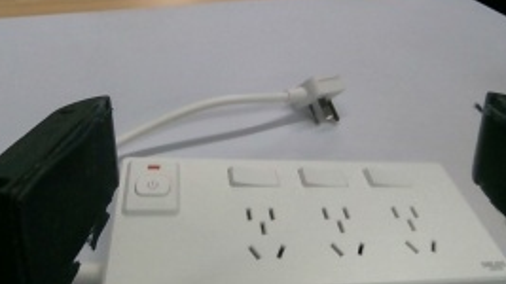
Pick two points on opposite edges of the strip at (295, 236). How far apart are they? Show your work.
Actual span ~ 21.0 cm
Endpoints: (112, 236), (489, 236)
Apparent span = 489 - 112 = 377 px
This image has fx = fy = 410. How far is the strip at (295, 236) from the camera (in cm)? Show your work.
Distance from the camera = focal length * actual span / apparent span = 410 * 21.0 / 377 = 22.8 cm
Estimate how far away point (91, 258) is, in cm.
21.3
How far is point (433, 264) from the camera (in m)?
0.217
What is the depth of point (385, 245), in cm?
22.2
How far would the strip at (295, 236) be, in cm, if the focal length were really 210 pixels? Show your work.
Distance from the camera = focal length * actual span / apparent span = 210 * 21.0 / 377 = 11.7 cm
